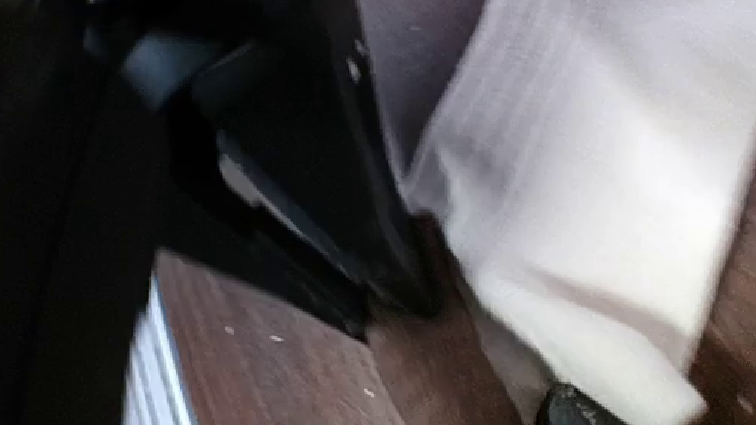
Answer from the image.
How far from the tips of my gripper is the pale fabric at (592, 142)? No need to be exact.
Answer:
~8 cm
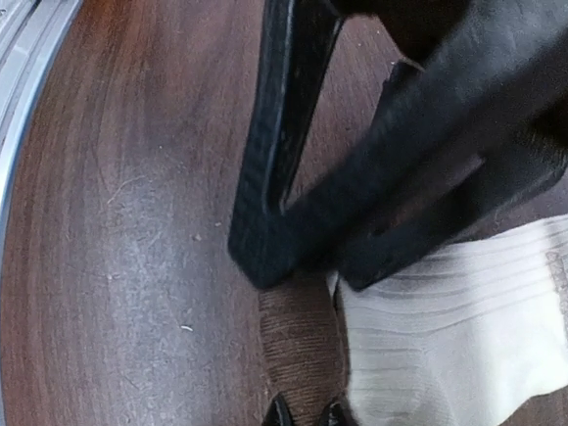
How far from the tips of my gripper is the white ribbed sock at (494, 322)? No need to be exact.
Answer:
~8 cm
